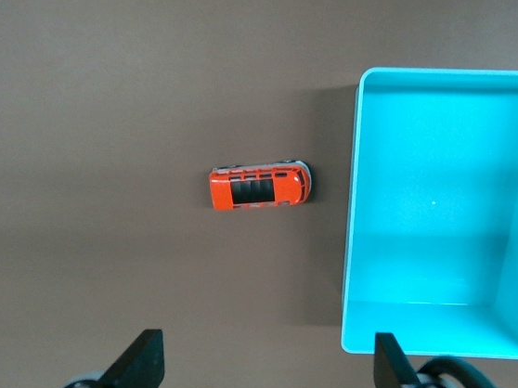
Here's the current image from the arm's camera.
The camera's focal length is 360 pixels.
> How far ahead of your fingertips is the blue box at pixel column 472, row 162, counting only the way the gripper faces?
~29.9 cm.
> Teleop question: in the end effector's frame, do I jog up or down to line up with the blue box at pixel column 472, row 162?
Up.
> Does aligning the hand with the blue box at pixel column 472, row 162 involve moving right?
Yep.
